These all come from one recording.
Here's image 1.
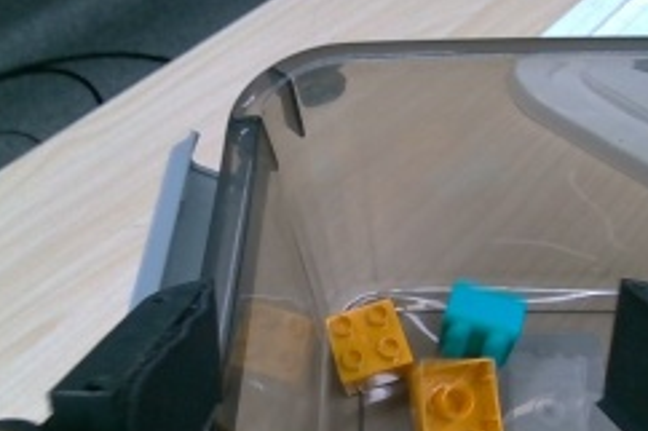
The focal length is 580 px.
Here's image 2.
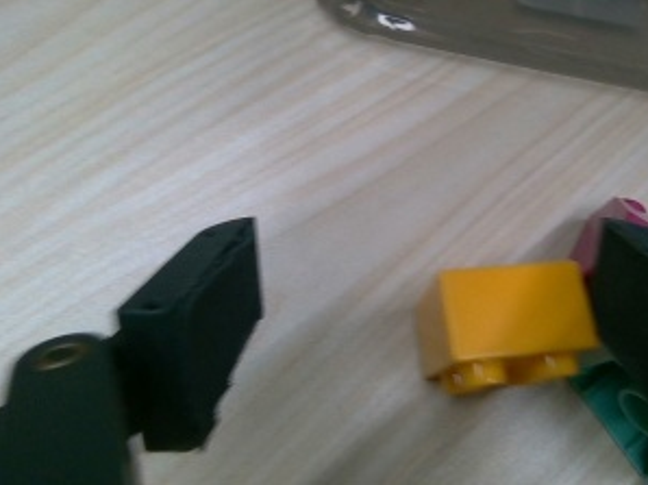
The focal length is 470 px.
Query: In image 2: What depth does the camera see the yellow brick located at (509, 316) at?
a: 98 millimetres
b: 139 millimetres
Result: a: 98 millimetres
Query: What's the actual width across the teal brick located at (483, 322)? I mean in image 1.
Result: 32 millimetres.
